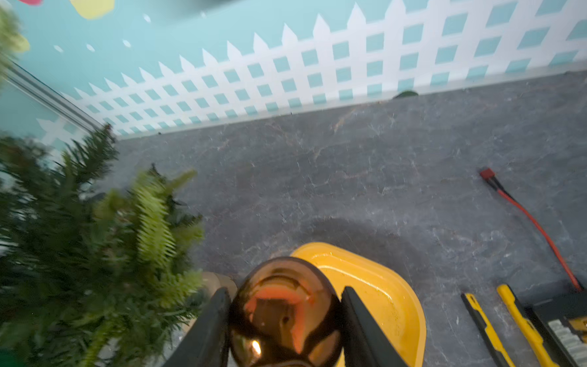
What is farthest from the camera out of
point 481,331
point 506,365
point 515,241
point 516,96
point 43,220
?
point 516,96

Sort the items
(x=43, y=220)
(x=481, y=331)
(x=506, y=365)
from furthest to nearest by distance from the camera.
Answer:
(x=481, y=331) > (x=506, y=365) > (x=43, y=220)

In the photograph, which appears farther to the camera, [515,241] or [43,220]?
[515,241]

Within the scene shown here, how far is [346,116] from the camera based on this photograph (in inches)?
18.15

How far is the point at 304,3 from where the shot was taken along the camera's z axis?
365mm

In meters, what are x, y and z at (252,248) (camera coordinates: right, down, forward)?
(-0.072, 0.106, 0.389)

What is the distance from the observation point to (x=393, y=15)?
0.367m

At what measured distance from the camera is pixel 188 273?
0.159 m

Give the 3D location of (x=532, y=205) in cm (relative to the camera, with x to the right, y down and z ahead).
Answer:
(31.6, 2.7, 30.2)

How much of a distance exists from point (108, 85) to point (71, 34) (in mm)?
123

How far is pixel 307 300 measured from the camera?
0.077 m

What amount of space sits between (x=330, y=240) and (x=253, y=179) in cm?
19.8

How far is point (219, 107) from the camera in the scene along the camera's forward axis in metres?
0.580

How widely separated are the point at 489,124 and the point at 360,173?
21.6cm

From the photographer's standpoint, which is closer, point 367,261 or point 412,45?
point 367,261

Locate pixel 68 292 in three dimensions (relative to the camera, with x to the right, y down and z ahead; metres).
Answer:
(-0.160, 0.072, 0.154)

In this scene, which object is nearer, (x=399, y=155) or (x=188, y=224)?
(x=188, y=224)

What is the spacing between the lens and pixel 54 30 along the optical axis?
1.472 ft

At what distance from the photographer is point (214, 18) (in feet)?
1.310

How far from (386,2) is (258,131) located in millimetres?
324

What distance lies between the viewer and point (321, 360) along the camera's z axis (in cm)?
7.2

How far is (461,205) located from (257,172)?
13.80 inches

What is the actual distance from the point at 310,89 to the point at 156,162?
1.437ft
